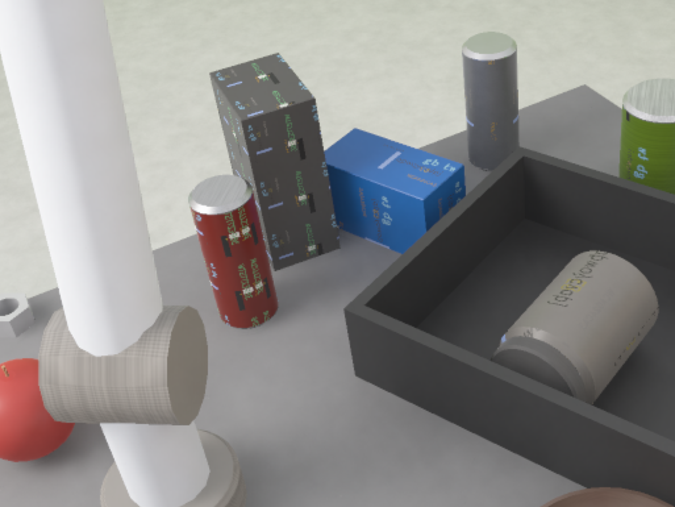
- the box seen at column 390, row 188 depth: 93.6 centimeters
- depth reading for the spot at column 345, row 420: 82.7 centimeters
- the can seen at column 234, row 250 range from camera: 86.8 centimeters
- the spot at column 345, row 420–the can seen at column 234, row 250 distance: 16.7 centimeters
